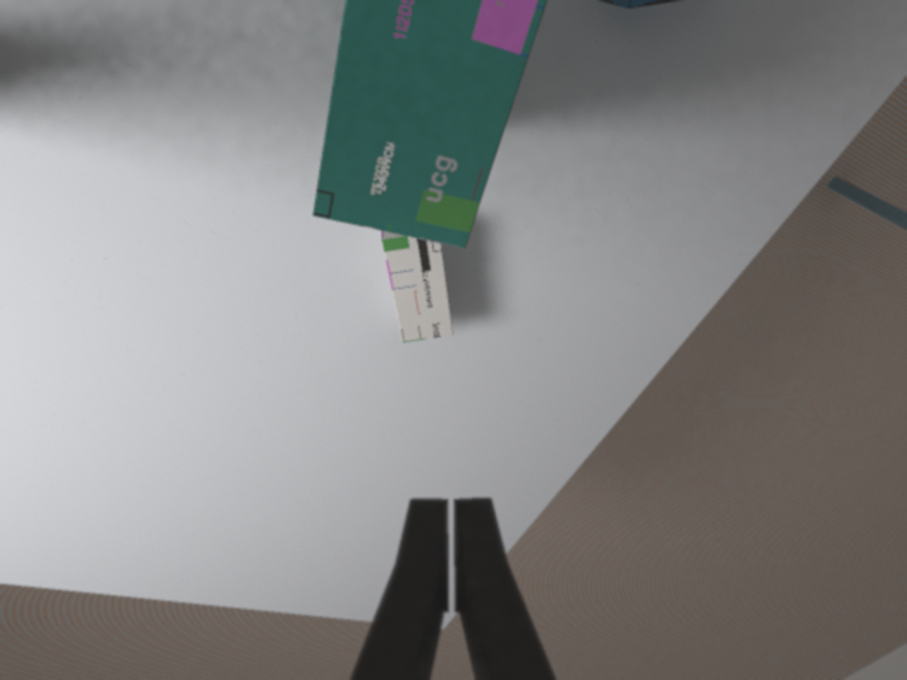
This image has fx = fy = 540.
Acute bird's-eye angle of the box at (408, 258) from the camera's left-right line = 84 deg
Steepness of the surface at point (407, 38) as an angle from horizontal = 0 deg
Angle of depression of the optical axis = 53 deg
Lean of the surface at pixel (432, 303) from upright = 90 deg
